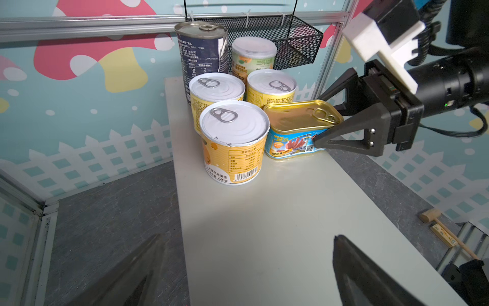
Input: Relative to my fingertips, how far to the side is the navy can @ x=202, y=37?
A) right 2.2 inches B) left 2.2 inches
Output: B
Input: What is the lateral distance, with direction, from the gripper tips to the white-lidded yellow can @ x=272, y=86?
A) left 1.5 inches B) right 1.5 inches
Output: B
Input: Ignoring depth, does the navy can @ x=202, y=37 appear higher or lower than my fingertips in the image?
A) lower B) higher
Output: B
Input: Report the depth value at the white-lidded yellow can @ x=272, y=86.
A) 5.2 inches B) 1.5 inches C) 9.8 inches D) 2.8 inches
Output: C
